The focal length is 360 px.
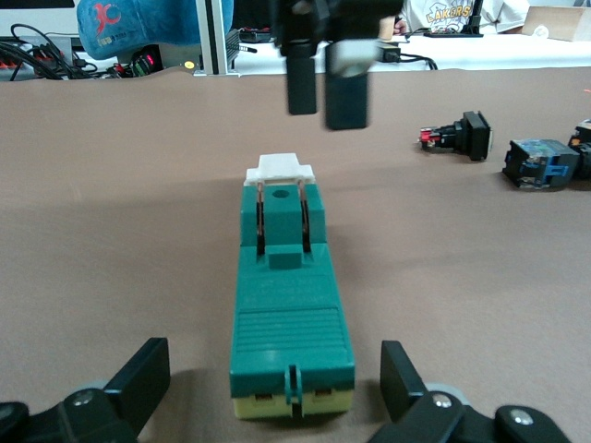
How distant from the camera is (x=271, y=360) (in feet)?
0.401

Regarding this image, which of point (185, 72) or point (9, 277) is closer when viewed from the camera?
point (9, 277)

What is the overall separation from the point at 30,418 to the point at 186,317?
7.7cm

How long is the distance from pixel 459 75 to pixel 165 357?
2.320 feet

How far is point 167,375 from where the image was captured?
0.148m

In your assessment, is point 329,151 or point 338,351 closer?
point 338,351

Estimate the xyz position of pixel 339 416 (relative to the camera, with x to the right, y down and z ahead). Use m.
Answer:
(0.015, 0.072, 0.134)

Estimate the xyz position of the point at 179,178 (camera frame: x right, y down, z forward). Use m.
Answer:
(-0.100, -0.040, 0.302)

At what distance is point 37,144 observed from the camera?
0.368 meters

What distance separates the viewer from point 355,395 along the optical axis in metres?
0.142

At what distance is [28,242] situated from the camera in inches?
8.92

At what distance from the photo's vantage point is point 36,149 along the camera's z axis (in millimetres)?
356

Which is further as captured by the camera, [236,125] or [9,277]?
[236,125]

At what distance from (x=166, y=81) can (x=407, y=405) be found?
0.635 meters

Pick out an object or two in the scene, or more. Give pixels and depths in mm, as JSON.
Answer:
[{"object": "block", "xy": [291, 295], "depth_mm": 147}]

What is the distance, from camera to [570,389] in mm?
144

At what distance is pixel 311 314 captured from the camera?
13.9 cm

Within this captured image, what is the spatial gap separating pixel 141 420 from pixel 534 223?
0.259 m
